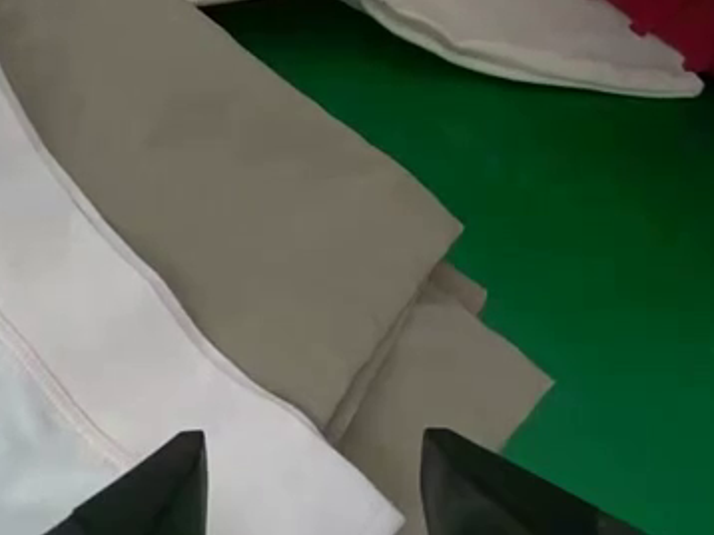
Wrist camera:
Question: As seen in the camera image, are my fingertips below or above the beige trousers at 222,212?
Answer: below

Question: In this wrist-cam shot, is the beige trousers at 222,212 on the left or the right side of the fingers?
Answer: left

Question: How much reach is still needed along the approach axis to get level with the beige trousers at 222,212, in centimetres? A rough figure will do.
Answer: 12 cm

